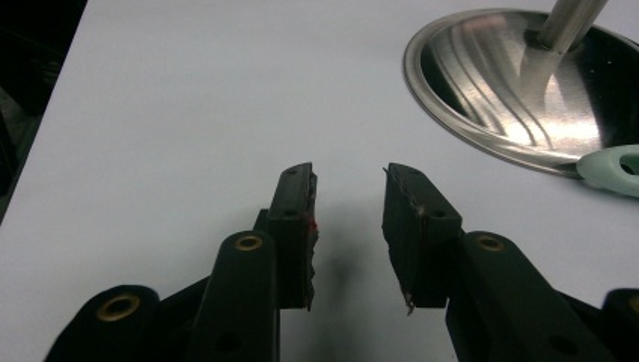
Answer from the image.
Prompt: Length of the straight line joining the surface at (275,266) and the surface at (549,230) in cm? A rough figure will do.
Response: approximately 12 cm

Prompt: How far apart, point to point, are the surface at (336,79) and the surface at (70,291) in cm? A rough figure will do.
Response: approximately 16 cm

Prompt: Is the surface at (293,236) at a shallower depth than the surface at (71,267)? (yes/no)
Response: yes

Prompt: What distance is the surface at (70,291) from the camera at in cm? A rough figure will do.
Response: approximately 12 cm

